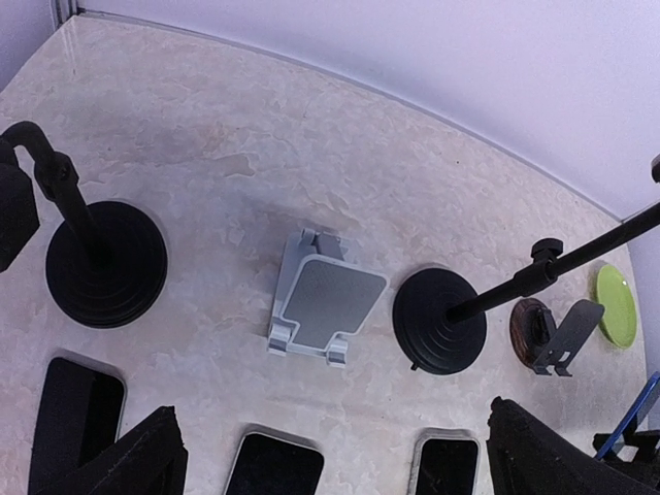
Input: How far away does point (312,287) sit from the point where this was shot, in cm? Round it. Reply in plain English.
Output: Point (312,287) has a depth from the camera of 25 centimeters.
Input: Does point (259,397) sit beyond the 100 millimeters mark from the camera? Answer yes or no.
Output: Yes
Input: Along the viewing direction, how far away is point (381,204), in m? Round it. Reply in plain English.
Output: The distance between the lens and point (381,204) is 0.40 meters.
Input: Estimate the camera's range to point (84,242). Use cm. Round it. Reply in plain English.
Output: From where the picture was taken, point (84,242) is about 22 centimeters away.
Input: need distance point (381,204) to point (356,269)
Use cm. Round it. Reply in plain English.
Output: distance from point (381,204) to point (356,269) is roughly 17 centimeters
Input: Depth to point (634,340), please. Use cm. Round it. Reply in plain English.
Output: Along the camera's viewing axis, point (634,340) is 50 centimeters out.
